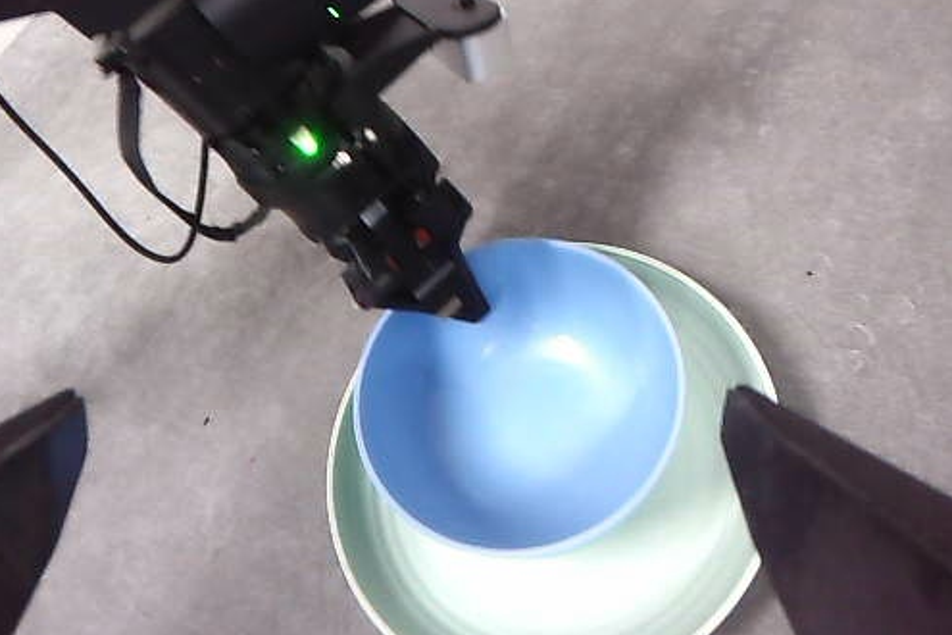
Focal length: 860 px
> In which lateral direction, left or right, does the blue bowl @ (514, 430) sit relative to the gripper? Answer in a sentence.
In this image, the blue bowl sits on the gripper's right.
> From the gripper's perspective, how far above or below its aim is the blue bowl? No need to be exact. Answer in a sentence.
The TCP, moving up or down in the tool frame to center on the blue bowl, needs to go 16 centimetres down.
